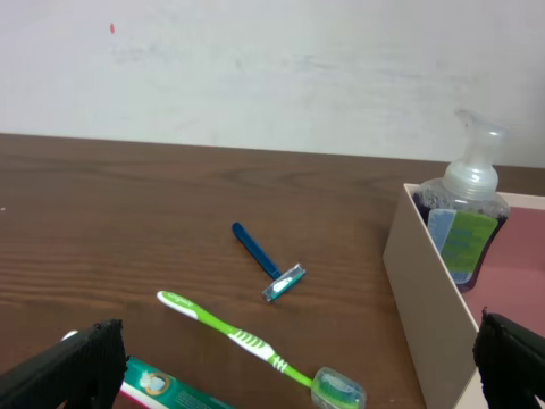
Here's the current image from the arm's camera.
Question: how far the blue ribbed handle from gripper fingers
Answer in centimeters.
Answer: Approx. 29.9cm.

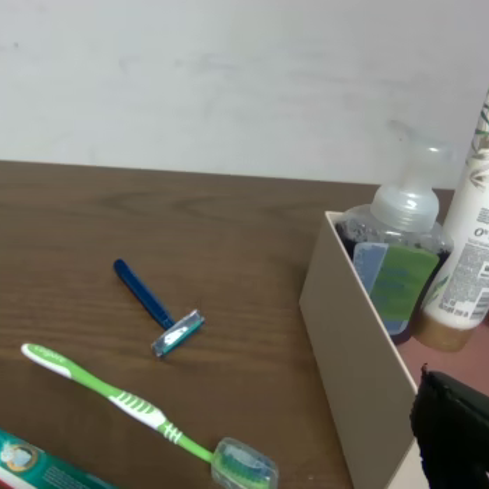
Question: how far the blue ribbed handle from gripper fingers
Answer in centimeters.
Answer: Approx. 28.4cm.

